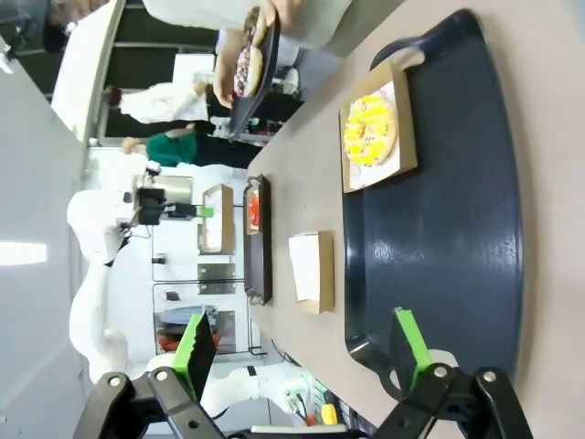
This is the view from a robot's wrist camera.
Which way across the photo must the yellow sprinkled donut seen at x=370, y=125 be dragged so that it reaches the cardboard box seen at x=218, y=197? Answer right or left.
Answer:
left
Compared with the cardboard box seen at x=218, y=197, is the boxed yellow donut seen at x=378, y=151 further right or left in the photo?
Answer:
right
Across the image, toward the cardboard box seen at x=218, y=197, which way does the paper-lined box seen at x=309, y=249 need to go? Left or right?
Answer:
left
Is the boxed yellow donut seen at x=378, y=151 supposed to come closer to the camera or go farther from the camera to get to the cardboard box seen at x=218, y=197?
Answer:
farther
